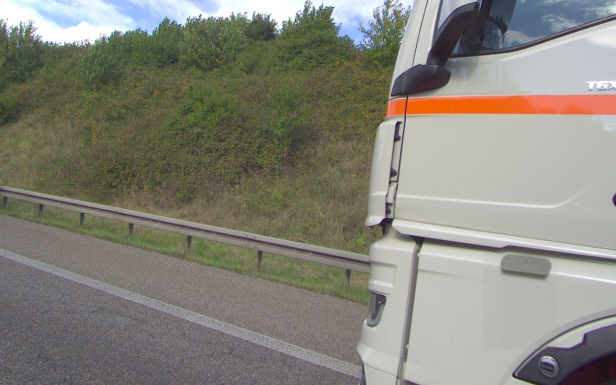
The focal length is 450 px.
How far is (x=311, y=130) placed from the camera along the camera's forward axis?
18693 mm

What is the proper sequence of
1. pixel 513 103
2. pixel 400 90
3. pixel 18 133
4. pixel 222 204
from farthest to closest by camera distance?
1. pixel 18 133
2. pixel 222 204
3. pixel 400 90
4. pixel 513 103

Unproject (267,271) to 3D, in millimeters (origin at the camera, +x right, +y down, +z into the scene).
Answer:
(-868, 1588, 9402)

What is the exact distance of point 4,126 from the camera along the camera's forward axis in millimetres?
29312

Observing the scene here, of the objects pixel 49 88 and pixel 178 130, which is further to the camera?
pixel 49 88

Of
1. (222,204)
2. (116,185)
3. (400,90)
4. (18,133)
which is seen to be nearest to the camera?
(400,90)

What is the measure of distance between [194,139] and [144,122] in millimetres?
4538

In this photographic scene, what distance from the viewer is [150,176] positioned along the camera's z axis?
1633 cm

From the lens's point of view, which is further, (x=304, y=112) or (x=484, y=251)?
(x=304, y=112)

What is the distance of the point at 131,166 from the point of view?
16735 millimetres

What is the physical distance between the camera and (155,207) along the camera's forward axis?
15.5 metres

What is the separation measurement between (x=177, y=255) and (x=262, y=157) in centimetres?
766

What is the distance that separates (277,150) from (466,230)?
14828mm

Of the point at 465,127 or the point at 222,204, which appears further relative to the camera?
the point at 222,204

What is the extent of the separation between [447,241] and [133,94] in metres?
26.3

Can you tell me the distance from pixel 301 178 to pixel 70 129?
51.4 feet

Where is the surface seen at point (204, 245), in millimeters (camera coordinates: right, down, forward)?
(-2987, 1456, 12768)

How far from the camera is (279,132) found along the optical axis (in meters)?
16.3

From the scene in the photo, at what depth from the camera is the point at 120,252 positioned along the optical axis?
8964mm

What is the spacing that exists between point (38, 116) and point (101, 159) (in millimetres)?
15074

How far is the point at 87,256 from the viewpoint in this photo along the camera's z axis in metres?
8.09

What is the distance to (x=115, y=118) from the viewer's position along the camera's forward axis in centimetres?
2434

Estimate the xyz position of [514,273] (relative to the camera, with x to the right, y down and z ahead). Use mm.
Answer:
(884, 337, 2026)
